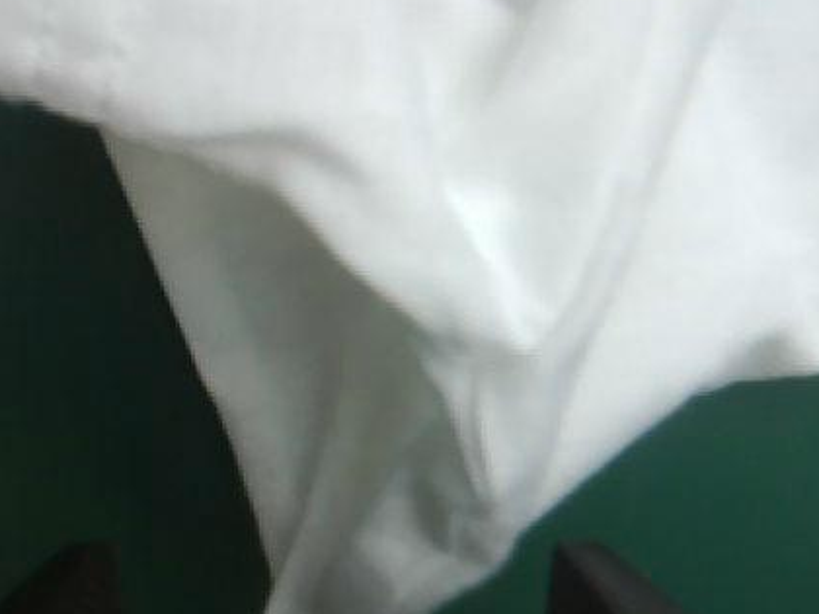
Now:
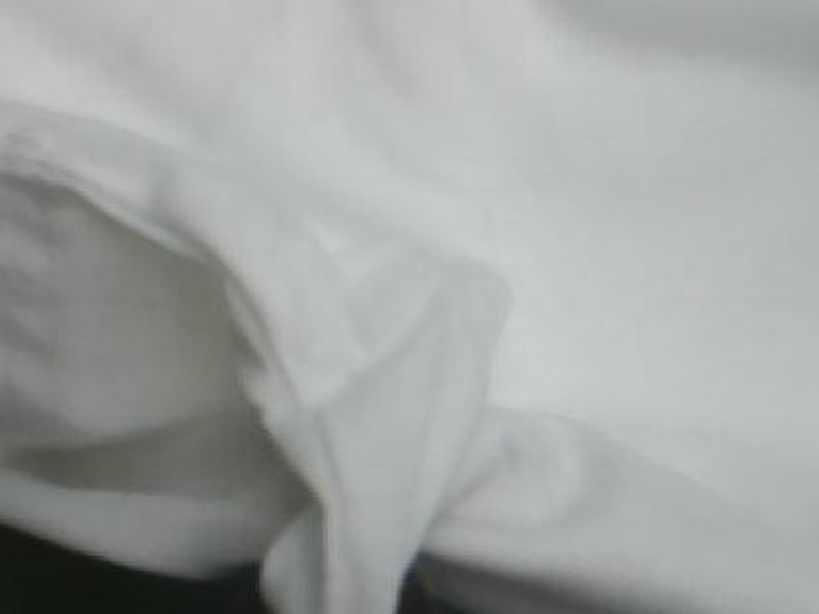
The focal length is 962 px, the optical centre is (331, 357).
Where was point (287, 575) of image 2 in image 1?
moved
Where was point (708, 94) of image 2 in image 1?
out of view
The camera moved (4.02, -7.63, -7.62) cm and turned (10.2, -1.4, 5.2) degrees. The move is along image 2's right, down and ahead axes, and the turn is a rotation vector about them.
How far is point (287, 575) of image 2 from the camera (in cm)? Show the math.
Match in image 1: it moved, so can't triangulate
Depth ≈ 10.4 cm
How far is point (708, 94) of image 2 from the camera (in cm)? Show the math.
Match in image 1: out of view, so can't triangulate
Depth ≈ 19.4 cm
